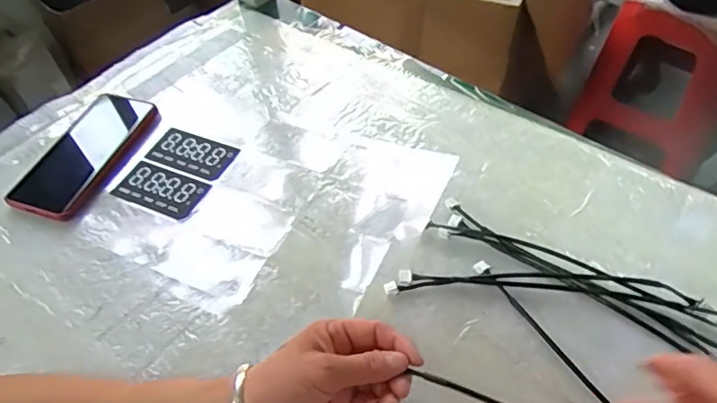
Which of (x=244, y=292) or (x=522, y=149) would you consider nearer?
(x=244, y=292)

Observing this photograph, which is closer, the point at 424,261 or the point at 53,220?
the point at 424,261

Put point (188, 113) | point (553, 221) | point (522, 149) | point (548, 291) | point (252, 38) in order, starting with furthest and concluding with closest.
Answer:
point (252, 38), point (188, 113), point (522, 149), point (553, 221), point (548, 291)

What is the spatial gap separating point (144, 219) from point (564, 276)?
0.377 metres

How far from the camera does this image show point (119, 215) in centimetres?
51.3

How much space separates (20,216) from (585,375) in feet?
1.697

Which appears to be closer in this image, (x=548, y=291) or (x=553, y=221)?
(x=548, y=291)

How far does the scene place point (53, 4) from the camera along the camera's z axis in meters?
1.555

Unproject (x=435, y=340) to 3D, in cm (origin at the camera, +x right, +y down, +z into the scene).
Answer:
(6.0, 10.8, 42.4)

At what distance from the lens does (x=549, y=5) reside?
1364mm

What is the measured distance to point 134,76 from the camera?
657mm

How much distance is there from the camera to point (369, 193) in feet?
1.670

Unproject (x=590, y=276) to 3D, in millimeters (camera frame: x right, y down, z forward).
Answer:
(186, 60, 436)

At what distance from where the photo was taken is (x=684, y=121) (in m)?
1.490

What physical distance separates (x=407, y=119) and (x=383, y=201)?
122 mm

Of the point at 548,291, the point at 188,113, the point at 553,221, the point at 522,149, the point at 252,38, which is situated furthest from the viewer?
the point at 252,38

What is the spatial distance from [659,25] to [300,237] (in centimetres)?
124.8

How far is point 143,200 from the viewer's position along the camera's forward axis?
52.6 centimetres

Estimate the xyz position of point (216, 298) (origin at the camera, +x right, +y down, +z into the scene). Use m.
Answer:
(-0.119, 0.080, 0.454)

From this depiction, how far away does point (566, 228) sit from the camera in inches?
18.99

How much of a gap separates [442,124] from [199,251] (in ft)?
0.907

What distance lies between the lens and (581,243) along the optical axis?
473 millimetres

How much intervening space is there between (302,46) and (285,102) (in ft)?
0.393
